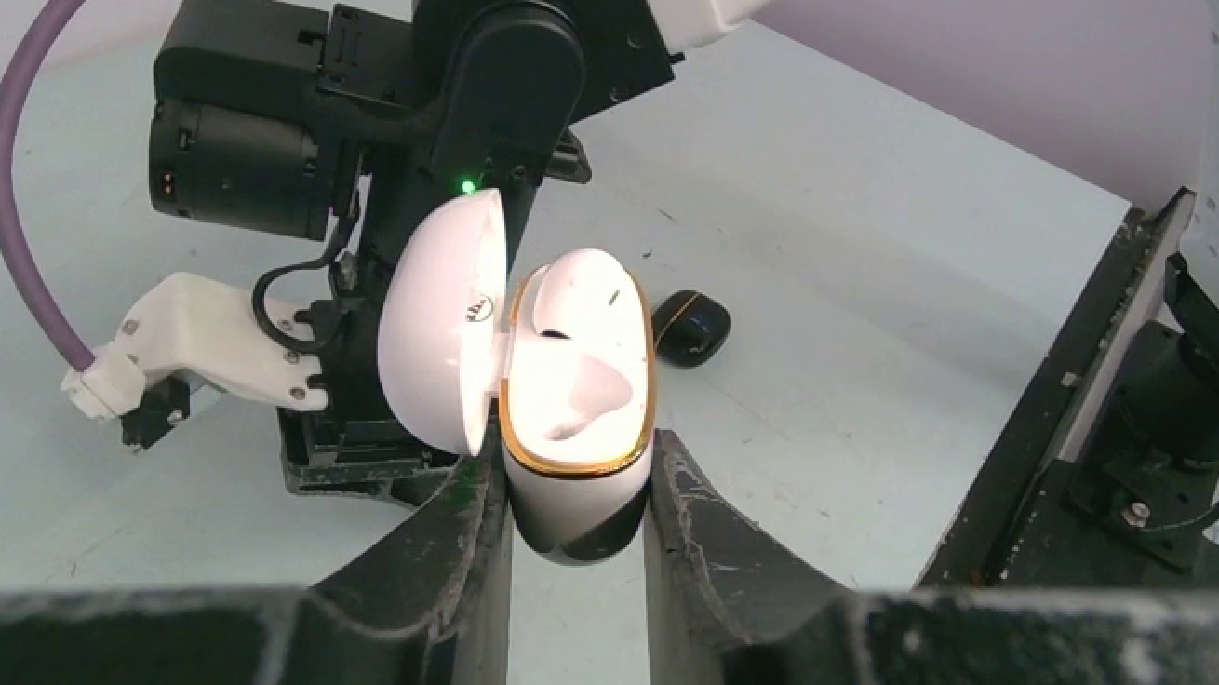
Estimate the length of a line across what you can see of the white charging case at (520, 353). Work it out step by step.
True size ~ 4.8 cm
Endpoints: (407, 248), (648, 472)
Size in pixels = sqrt((648 - 407)**2 + (472 - 248)**2) = 329 px
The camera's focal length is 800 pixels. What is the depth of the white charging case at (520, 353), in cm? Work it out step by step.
Distance = focal length * true size / size in pixels = 800 * 4.8 / 329 = 11.7 cm
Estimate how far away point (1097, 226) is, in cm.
64.7
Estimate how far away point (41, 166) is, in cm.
53.8
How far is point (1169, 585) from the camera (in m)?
0.427
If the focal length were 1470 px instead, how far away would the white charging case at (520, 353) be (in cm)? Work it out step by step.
Distance = focal length * true size / size in pixels = 1470 * 4.8 / 329 = 21.4 cm
